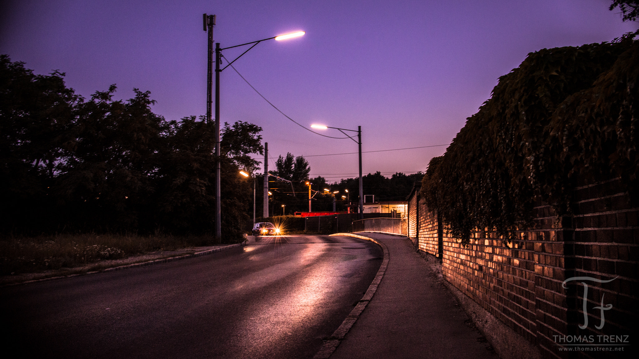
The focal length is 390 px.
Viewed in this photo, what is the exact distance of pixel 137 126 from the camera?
65.8ft

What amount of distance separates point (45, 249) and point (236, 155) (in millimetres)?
13152

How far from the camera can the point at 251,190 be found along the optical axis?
28.2 m

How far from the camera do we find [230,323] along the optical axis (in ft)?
18.9

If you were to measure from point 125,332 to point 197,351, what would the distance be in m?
1.38

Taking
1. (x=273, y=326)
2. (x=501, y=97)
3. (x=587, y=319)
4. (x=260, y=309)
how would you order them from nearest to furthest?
(x=587, y=319), (x=501, y=97), (x=273, y=326), (x=260, y=309)

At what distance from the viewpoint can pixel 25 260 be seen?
11.0 metres

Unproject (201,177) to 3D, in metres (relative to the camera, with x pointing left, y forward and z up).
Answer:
(6.69, 22.34, 0.13)

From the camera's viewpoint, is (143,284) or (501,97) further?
(143,284)

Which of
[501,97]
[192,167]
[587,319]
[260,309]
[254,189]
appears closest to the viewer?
[587,319]

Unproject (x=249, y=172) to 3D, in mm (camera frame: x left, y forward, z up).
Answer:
(4448, 25172, 428)

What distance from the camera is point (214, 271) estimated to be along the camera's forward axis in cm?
1119

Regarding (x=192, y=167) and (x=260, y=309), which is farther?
(x=192, y=167)

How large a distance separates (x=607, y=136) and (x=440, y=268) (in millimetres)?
7580

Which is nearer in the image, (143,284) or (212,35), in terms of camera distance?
(143,284)

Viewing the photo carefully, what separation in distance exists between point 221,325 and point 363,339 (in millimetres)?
2115

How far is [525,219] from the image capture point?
3.52m

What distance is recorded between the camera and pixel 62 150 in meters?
19.6

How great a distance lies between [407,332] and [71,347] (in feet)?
13.3

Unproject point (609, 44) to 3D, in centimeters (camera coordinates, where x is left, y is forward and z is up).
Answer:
(-246, 335, 115)

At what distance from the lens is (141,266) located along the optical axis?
12.6 metres

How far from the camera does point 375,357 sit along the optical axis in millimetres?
4195

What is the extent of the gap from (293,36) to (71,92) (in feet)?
40.0
